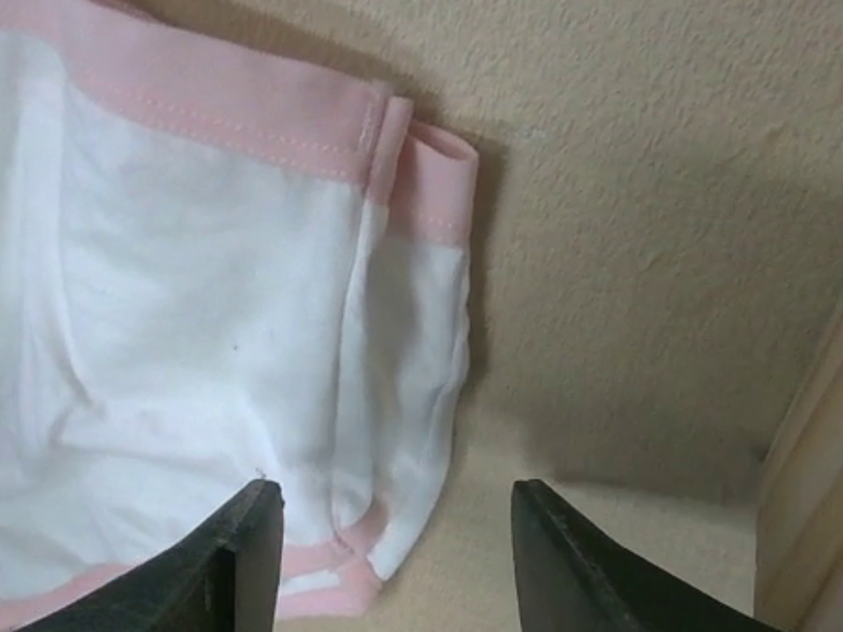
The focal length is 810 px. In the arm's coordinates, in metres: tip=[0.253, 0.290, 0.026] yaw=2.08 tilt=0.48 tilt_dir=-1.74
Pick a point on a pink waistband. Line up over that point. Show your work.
Pink waistband: at (248, 101)
Where the gripper would land: (419, 458)
Gap right in the image ≈ -0.024 m
Gap up in the image ≈ 0.067 m
Image right, in the arm's axes = (cos(yaw), sin(yaw)) = (cos(2.08), sin(2.08)) = (-0.487, 0.873)
Image up, in the arm's axes = (-sin(yaw), cos(yaw)) = (-0.873, -0.487)
Move = gap right × image right + gap up × image up = -0.024 × (-0.487, 0.873) + 0.067 × (-0.873, -0.487) = (-0.047, -0.054) m
Target = tip + move = (0.253, 0.290) + (-0.047, -0.054) = (0.206, 0.236) m
Length of the move = √((-0.047)² + (-0.054)²) = 0.072 m
Already lined up (within 0.02 m)? 0.072 ≥ 0.02, so no
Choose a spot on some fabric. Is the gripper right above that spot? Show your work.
Fabric: at (118, 220)
Where the gripper would land: (419, 458)
Gap right in the image ≈ -0.051 m
Gap up in the image ≈ 0.046 m
Image right, in the arm's axes = (cos(yaw), sin(yaw)) = (cos(2.08), sin(2.08)) = (-0.487, 0.873)
Image up, in the arm's axes = (-sin(yaw), cos(yaw)) = (-0.873, -0.487)
Move = gap right × image right + gap up × image up = -0.051 × (-0.487, 0.873) + 0.046 × (-0.873, -0.487) = (-0.015, -0.067) m
Target = tip + move = (0.253, 0.290) + (-0.015, -0.067) = (0.238, 0.223) m
Length of the move = √((-0.015)² + (-0.067)²) = 0.069 m
Lined up (within 0.02 m)? 0.069 ≥ 0.02, so no
